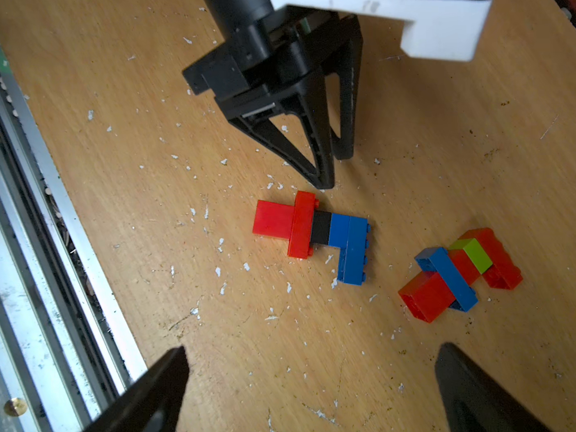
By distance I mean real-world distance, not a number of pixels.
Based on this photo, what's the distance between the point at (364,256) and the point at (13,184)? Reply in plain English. Around 372 mm.
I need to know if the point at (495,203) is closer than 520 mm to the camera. yes
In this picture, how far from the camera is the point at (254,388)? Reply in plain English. It's roughly 284 mm from the lens.
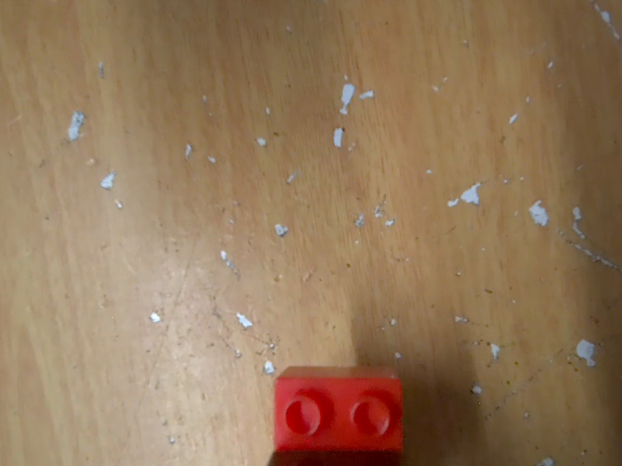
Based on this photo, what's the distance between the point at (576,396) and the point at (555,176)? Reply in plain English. Around 75 mm.
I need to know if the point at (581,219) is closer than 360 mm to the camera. yes
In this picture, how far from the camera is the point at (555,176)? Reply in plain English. It's roughly 157 mm from the lens.
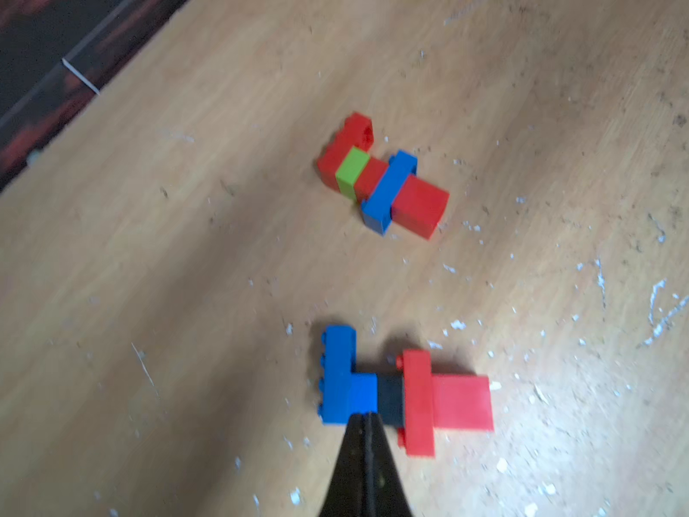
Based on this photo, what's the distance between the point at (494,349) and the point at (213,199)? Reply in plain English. Around 294 mm.
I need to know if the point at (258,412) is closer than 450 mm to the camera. yes
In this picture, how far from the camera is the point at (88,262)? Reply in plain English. It's roughly 307 mm from the lens.
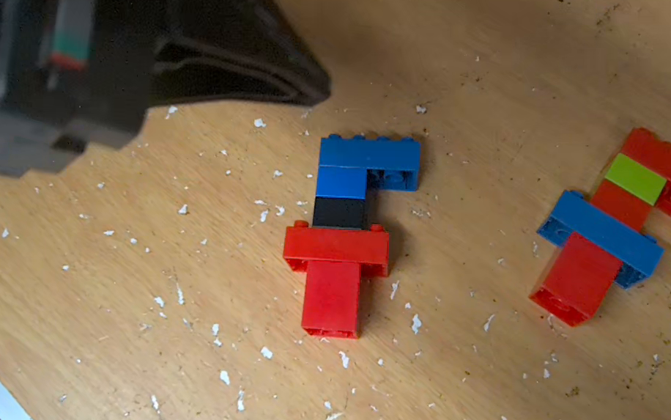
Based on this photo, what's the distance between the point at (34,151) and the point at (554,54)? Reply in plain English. Around 339 mm.
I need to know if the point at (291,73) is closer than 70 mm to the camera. no
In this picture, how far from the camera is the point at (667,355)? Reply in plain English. It's roughly 281 mm from the lens.
